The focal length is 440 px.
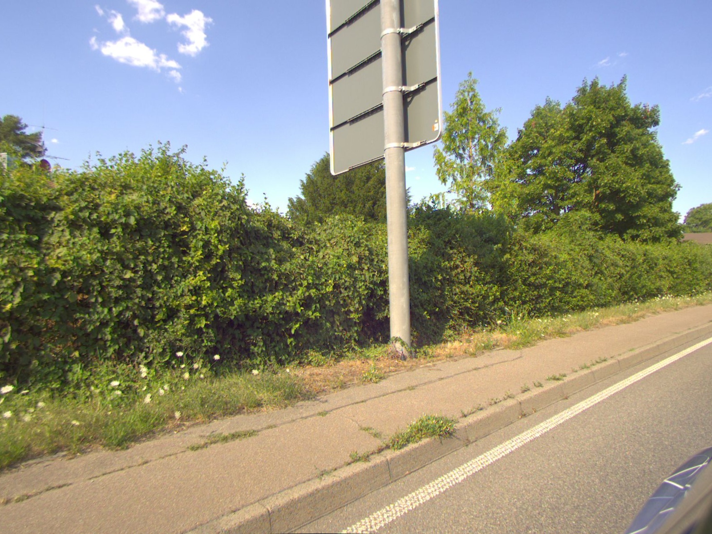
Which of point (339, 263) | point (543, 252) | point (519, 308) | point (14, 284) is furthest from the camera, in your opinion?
point (543, 252)

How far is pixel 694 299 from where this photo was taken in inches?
643

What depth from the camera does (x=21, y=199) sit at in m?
4.23

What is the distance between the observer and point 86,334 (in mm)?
4355

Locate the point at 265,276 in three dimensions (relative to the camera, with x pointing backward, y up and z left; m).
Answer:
(-5.51, -0.11, 1.15)

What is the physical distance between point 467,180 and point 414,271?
10.1 m

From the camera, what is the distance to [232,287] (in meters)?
5.21

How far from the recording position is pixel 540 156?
23.0m

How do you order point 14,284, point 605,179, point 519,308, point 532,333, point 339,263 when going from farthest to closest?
point 605,179 > point 519,308 > point 532,333 > point 339,263 > point 14,284

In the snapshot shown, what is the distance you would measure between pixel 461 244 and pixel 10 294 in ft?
23.4

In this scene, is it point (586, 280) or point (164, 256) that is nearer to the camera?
point (164, 256)

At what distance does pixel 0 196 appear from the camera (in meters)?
3.94

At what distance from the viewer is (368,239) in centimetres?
728

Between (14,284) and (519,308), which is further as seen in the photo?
(519,308)

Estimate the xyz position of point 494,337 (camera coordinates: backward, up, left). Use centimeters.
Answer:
(-796, -119, -241)

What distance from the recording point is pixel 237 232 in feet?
17.3

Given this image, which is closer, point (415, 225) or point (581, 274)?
point (415, 225)

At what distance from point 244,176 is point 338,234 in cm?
170

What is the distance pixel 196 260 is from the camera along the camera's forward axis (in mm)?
5000

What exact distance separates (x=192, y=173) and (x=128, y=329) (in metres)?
1.88

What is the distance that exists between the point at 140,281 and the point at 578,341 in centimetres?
708

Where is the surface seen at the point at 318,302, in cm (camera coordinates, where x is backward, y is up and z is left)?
(-596, -46, 51)

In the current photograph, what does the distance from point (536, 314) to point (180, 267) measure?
824 cm
